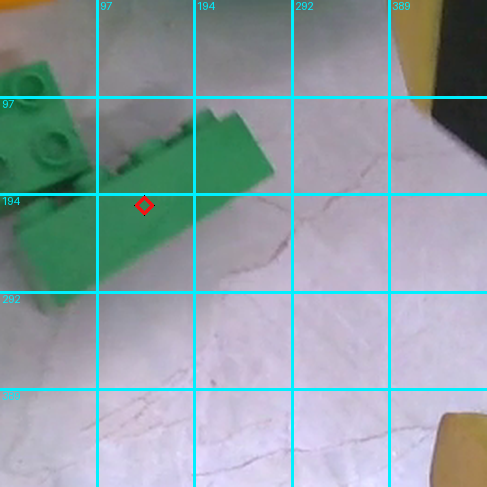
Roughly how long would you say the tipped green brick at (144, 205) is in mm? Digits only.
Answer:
65
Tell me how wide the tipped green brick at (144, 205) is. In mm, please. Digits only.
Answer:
21
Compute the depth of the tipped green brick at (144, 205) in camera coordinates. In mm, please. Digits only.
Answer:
173
